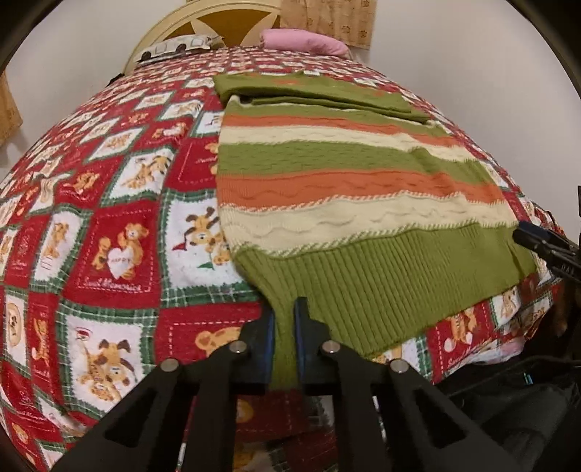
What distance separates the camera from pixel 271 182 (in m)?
0.173

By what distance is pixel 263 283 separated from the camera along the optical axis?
0.115 m

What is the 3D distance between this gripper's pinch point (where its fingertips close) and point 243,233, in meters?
0.051

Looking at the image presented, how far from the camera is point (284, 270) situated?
123 mm

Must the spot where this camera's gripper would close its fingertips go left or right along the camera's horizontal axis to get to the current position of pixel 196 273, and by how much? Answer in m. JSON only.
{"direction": "left", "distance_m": 0.054}

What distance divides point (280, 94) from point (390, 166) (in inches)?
7.79

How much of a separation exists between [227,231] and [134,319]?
0.083m

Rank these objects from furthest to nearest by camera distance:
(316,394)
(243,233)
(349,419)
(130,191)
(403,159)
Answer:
(403,159) > (130,191) > (243,233) > (316,394) > (349,419)

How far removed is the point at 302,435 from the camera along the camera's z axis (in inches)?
3.25

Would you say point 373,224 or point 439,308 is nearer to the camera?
point 439,308

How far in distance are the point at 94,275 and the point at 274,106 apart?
0.291 metres

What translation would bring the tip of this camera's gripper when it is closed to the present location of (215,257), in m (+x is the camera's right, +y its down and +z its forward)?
(-0.043, -0.028, 0.005)

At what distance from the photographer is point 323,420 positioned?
0.288ft

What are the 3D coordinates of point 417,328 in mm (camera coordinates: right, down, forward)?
(77, 47, 106)

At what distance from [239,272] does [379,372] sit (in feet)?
0.309

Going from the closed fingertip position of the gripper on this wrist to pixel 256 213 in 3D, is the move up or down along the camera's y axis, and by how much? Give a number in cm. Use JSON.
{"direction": "up", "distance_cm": 5.7}

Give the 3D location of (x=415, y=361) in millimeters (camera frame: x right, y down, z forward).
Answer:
(75, 66, 98)

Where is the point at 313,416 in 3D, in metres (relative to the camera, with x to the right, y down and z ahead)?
(0.014, 0.084, 0.086)

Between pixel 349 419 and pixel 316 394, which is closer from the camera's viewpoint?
pixel 349 419

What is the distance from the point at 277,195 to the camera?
16.5cm

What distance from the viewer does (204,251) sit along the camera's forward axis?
138 millimetres

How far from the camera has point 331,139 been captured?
0.734 ft

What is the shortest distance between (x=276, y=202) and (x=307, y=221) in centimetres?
2.9

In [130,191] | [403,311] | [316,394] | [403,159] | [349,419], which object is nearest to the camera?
[349,419]

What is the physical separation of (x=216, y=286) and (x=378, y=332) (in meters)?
0.095

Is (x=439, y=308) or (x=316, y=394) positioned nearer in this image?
(x=316, y=394)

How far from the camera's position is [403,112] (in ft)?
1.042
